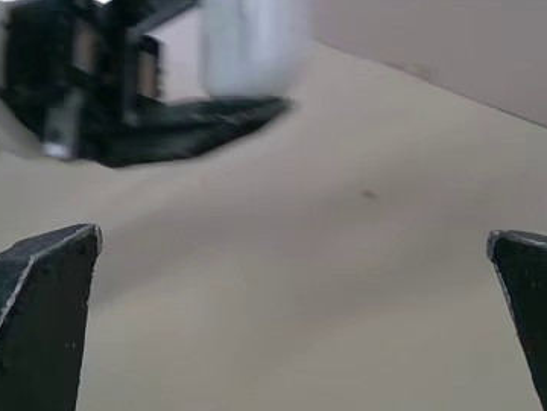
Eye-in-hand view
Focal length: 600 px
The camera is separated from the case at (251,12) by 0.191 m.
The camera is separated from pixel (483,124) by 0.315 m.
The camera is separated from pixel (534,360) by 0.092 m.
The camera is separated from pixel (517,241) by 0.097 m.
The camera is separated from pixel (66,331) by 0.085 m.
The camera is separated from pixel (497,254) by 0.104 m.
